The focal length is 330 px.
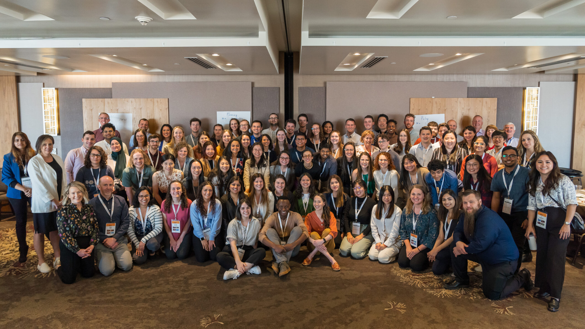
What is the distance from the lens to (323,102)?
7742 mm

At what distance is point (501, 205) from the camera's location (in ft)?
12.8

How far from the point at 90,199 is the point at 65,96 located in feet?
16.1

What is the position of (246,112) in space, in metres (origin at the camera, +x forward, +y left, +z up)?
(7.69, 1.08, 1.23)

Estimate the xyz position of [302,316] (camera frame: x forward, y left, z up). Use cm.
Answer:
(296, -9, -139)

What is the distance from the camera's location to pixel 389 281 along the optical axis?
3668mm

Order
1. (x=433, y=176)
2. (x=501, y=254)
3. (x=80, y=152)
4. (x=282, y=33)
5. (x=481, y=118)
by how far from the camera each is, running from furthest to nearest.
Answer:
(x=481, y=118) → (x=282, y=33) → (x=80, y=152) → (x=433, y=176) → (x=501, y=254)

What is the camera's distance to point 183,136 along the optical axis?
6.27m

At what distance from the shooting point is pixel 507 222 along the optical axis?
3.84 m

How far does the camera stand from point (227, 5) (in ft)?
11.2

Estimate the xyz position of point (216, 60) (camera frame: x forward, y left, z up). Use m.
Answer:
(6.23, 1.46, 1.99)

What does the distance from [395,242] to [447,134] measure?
189 centimetres

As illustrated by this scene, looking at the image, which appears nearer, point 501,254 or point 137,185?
point 501,254

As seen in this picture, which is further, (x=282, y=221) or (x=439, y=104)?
(x=439, y=104)

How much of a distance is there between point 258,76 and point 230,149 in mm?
3297

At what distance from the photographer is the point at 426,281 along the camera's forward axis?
366 centimetres

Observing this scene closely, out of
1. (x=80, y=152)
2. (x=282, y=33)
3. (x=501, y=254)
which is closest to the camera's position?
(x=501, y=254)

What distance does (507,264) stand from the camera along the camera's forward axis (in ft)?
10.5

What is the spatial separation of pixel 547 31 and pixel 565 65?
2.74 metres

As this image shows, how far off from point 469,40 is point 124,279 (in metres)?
5.45

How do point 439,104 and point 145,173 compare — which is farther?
point 439,104

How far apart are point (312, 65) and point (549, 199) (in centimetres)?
447

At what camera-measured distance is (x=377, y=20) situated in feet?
13.5
